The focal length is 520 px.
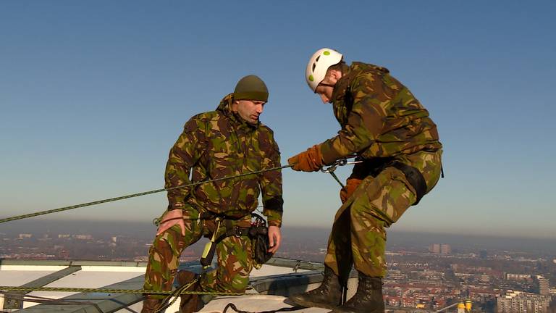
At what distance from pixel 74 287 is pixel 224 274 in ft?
10.9

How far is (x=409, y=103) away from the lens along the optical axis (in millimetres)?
4742

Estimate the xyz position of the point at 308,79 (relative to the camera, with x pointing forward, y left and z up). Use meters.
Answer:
(5.14, -0.30, 0.76)

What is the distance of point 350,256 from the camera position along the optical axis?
520 centimetres

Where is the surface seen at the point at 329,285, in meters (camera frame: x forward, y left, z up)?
(5.12, -0.51, -1.26)

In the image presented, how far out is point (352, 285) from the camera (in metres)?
9.58

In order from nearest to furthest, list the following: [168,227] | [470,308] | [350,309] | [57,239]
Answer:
[350,309]
[168,227]
[470,308]
[57,239]

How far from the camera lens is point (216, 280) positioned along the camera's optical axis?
6508mm

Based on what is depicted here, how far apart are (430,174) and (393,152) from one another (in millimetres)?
392

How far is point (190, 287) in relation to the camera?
636 centimetres

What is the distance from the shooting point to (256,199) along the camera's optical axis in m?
6.77

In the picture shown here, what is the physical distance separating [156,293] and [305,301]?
169 cm

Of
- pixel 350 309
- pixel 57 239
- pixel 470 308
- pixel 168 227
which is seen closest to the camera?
pixel 350 309

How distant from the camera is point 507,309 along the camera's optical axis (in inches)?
1827

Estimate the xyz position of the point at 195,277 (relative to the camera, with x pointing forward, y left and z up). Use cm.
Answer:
(662, 105, -153)

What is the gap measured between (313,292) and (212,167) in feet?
7.09

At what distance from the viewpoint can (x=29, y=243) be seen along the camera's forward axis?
43.7 meters

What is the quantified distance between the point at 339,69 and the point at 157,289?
120 inches

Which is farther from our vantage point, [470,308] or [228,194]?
[470,308]

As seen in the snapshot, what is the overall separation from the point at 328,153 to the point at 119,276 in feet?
22.1

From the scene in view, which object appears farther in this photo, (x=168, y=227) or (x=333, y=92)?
(x=168, y=227)

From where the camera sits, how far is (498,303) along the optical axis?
5138cm

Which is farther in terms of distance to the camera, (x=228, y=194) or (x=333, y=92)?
(x=228, y=194)
